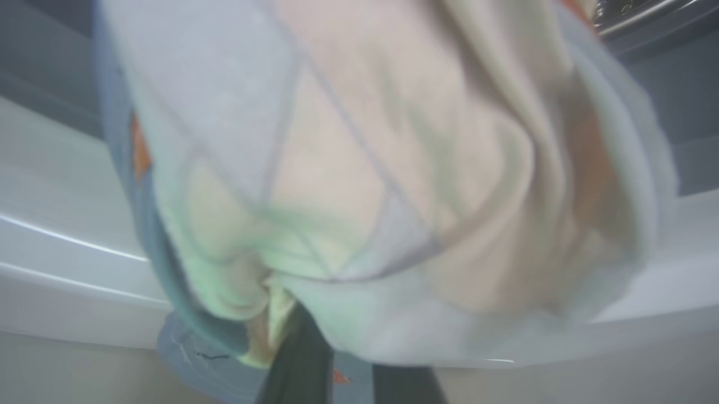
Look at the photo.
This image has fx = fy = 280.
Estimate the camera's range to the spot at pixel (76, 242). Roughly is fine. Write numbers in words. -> five inches
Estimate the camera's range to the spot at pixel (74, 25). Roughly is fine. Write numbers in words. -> three inches
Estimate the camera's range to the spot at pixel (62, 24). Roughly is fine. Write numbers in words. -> three inches
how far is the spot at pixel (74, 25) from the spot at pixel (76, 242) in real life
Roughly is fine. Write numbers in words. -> four inches
